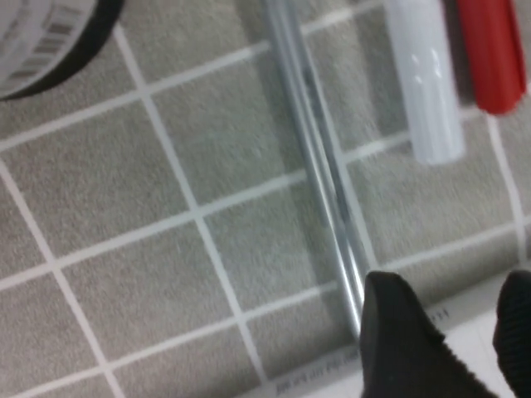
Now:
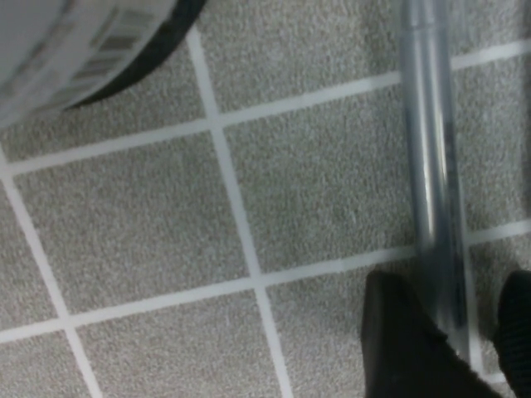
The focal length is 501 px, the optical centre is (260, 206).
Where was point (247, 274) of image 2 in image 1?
[187, 208]
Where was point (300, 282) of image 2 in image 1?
[228, 209]
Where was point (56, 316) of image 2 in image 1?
[45, 261]
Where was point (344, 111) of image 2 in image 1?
[236, 73]
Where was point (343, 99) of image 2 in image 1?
[234, 64]
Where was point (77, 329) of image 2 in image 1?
[62, 270]
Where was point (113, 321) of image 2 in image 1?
[90, 260]
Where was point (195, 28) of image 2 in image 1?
[118, 25]
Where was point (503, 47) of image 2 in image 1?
[338, 12]
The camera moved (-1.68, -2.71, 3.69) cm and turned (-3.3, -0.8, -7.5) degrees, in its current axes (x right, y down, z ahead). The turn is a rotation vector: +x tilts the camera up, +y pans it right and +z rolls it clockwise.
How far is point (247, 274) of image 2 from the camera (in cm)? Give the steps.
In image 1: (187, 208)
Lens distortion: small
Corrected for the turn = (187, 208) rotated by (3.3, 0.8, 7.5) degrees = (196, 170)
Shift in y = 170 - 274 = -104 px
Pixels from centre = 170 - 206 = -36 px
Depth = (focal length × move down - pixels from centre × move ahead) / shift = (501 × (-2.71) - (-36) × 3.69) / (-104) = (-1357.71 - (-132.84)) / (-104) = -1224.87 / (-104) = 11.8 cm
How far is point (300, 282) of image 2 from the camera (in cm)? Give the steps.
In image 1: (228, 209)
Lens distortion: small
Corrected for the turn = (228, 209) rotated by (3.3, 0.8, 7.5) degrees = (237, 176)
Shift in y = 176 - 282 = -106 px
Pixels from centre = 176 - 206 = -30 px
Depth = (focal length × move down - pixels from centre × move ahead) / shift = (501 × (-2.71) - (-30) × 3.69) / (-106) = (-1357.71 - (-110.7)) / (-106) = -1247.01 / (-106) = 11.8 cm
